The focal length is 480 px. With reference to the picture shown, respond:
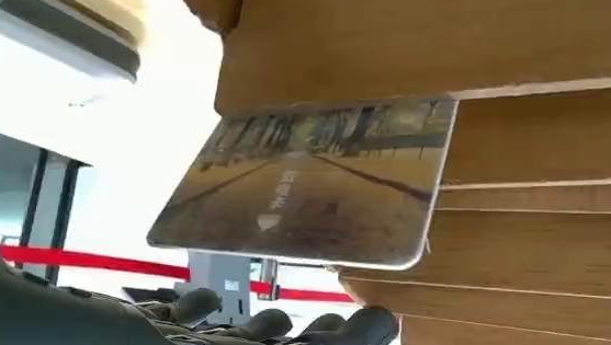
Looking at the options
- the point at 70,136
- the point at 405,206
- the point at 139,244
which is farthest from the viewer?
the point at 139,244

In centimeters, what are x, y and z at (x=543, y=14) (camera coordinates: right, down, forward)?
(4.1, -2.8, 8.7)

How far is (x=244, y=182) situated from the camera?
9.7cm

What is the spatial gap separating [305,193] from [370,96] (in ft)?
0.082

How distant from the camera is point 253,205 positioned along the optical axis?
0.300 ft

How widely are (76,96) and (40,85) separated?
0.019m

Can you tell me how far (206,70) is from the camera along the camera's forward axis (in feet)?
0.930

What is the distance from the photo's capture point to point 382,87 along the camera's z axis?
98 millimetres

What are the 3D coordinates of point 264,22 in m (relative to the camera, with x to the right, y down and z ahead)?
(-0.010, -0.036, 0.118)

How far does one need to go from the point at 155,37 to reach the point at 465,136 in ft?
0.627

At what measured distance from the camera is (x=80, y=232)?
11.221 ft

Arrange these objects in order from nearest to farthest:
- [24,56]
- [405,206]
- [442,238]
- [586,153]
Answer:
1. [405,206]
2. [586,153]
3. [442,238]
4. [24,56]

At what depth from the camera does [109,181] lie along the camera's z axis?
3410 mm

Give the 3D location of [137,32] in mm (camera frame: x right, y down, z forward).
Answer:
(-88, -73, 247)

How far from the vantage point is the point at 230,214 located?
0.302ft

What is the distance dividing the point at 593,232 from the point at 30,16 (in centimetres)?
22.9

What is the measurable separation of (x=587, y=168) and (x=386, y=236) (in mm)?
53

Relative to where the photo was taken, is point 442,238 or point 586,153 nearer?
point 586,153

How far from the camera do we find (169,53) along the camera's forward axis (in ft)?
0.877

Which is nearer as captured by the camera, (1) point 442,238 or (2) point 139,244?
(1) point 442,238

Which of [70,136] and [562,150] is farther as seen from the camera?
[70,136]

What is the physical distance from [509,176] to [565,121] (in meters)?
0.016

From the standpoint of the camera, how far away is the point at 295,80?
0.355 ft
